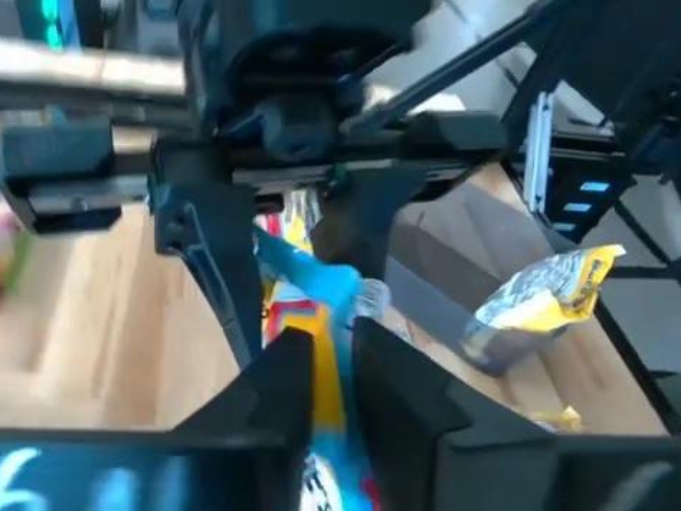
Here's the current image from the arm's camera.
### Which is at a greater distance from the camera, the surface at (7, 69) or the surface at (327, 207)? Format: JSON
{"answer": "surface at (7, 69)"}

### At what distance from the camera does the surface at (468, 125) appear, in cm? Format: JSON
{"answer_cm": 19.7}

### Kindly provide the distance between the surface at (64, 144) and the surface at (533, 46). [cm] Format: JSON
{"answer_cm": 59.7}

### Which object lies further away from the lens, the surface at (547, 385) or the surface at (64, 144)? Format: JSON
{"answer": "surface at (547, 385)"}

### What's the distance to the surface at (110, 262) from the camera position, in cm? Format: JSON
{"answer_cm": 41.8}

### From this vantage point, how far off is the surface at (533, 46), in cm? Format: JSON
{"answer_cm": 59.0}

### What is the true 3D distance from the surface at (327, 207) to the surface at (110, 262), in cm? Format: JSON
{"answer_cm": 30.9}

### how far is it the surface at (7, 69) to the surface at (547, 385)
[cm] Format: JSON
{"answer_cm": 73.1}

